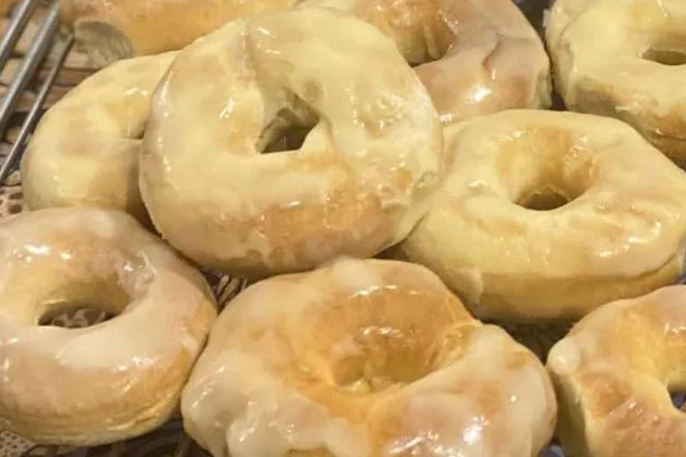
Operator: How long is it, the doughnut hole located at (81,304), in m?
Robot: Approximately 0.027 m
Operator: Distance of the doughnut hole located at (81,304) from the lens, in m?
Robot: Approximately 0.578 m
